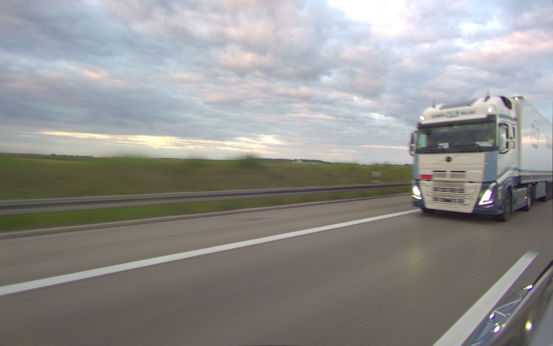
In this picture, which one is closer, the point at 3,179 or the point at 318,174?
the point at 3,179

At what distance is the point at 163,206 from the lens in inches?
356

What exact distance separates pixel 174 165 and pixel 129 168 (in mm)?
1710

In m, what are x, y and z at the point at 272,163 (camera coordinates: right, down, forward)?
(0.00, -0.33, 16.06)

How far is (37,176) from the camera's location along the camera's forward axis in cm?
859

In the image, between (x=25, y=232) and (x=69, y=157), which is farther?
(x=69, y=157)

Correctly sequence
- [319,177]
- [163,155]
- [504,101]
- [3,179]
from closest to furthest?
[3,179], [504,101], [163,155], [319,177]

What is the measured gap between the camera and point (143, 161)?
1122cm

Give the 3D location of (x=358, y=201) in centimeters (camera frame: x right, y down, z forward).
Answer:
(406, 144, 1361)

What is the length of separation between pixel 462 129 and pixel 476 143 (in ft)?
5.35

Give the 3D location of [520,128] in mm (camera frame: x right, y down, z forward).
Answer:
(8521, -1363, 9852)

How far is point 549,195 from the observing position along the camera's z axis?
48.1 ft

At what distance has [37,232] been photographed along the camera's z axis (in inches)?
247

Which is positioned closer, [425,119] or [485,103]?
[485,103]

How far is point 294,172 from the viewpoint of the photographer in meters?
15.8

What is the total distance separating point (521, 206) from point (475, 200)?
2657mm

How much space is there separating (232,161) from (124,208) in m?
5.83

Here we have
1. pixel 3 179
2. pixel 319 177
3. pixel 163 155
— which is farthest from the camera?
pixel 319 177

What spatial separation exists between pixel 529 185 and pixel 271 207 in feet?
33.0

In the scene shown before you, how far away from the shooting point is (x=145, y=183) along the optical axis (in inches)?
407

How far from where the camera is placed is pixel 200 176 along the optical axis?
12.0 m

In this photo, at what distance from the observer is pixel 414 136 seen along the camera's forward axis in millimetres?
10331

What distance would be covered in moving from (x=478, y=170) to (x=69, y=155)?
12.8 metres
